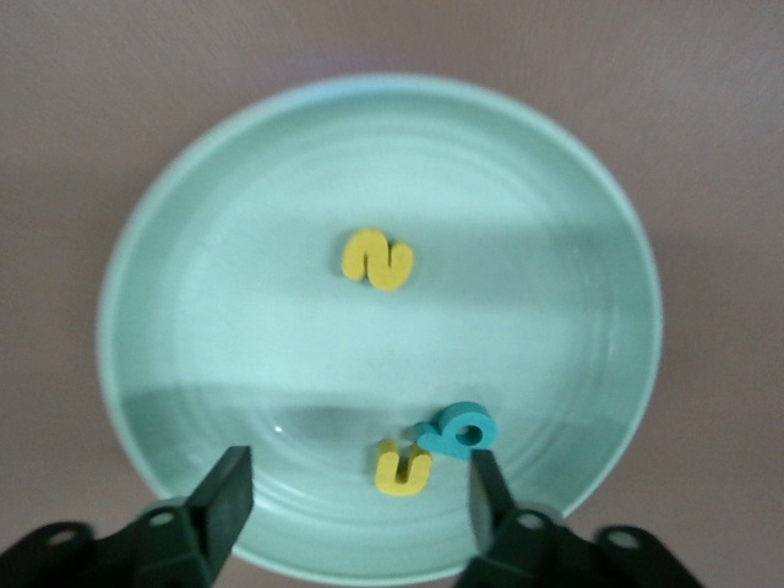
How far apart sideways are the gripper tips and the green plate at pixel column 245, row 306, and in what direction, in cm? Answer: Left by 4.6 centimeters.
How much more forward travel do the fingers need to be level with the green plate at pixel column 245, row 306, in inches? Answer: Around 0.9 inches.
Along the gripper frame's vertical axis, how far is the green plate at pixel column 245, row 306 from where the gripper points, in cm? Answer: Up by 5.3 centimeters.
